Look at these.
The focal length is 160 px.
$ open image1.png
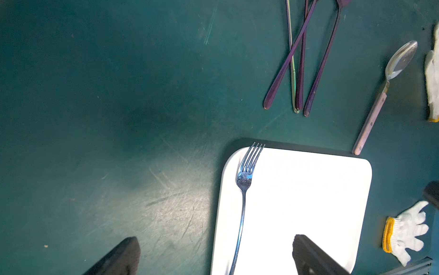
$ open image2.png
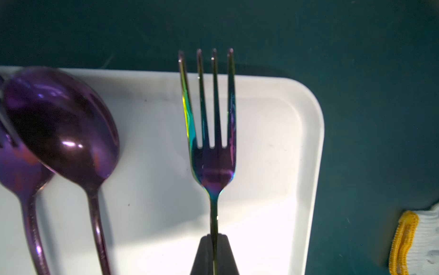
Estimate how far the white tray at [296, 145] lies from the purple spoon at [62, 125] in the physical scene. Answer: I'd say 136 millimetres.
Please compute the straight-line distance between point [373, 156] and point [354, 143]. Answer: ~29 millimetres
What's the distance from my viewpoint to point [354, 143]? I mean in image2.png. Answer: I'd estimate 140 millimetres.
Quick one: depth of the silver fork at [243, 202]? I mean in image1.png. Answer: 202 millimetres from the camera.
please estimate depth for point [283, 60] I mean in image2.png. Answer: 108 millimetres, roughly.
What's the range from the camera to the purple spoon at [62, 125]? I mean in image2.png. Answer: Estimated at 68 millimetres.
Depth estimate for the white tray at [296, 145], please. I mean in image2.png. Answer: Estimated at 119 millimetres.
